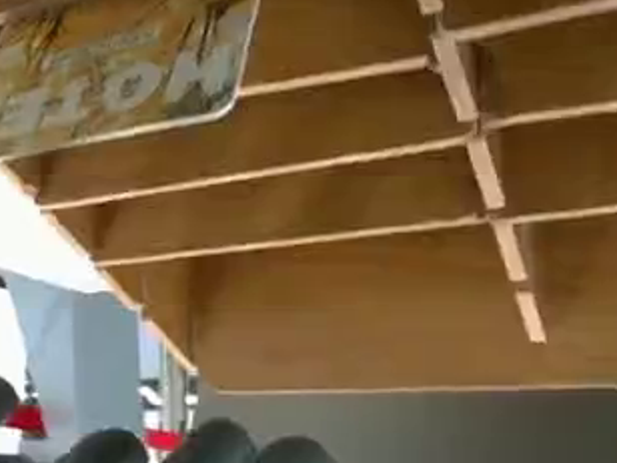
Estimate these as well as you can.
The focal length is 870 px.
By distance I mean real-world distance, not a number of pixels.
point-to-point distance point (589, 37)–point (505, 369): 9.5cm
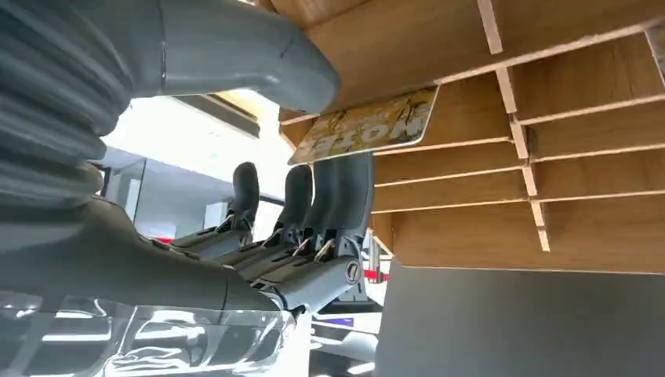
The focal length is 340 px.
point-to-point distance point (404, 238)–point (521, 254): 7.6cm
